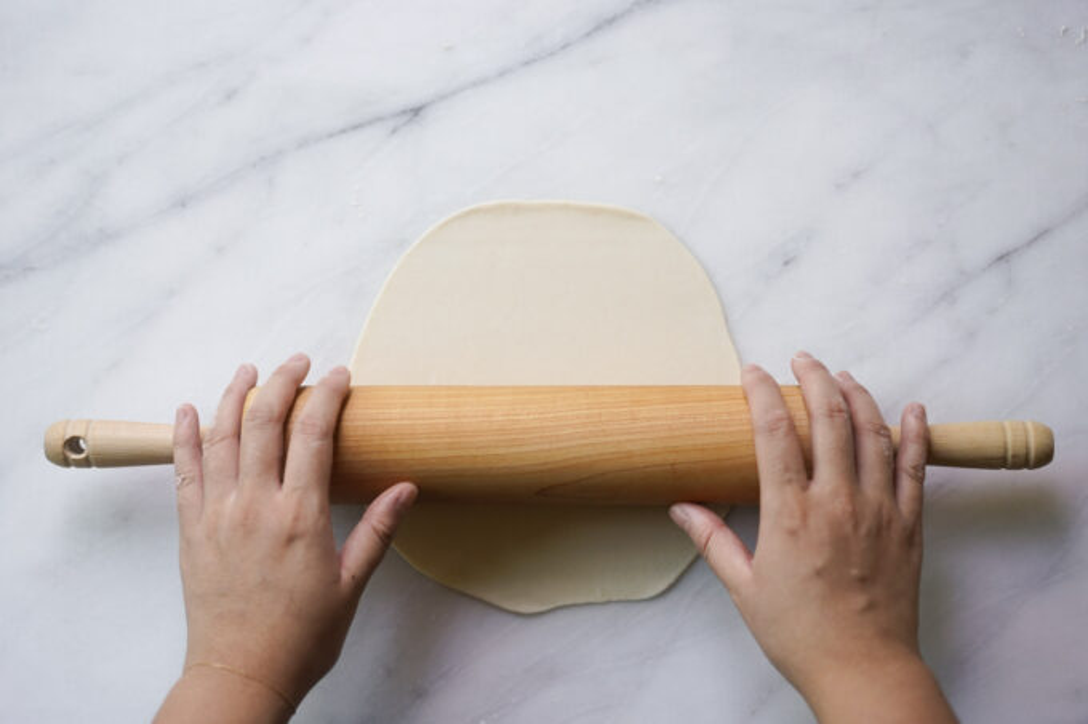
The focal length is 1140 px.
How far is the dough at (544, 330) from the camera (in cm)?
55.7
